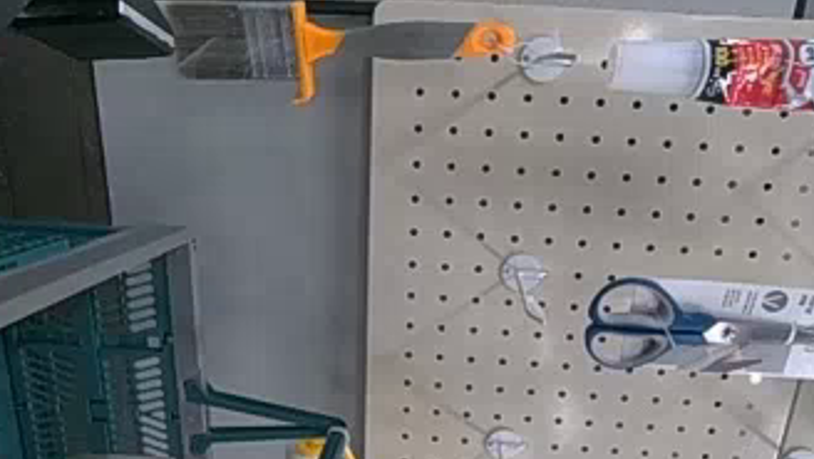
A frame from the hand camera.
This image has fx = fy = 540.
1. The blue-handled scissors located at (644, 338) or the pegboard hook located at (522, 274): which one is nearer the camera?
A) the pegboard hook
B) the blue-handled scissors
B
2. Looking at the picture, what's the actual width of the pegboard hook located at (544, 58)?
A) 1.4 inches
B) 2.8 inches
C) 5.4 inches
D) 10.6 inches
A
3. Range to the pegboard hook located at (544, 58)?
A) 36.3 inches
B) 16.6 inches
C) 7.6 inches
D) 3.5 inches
B
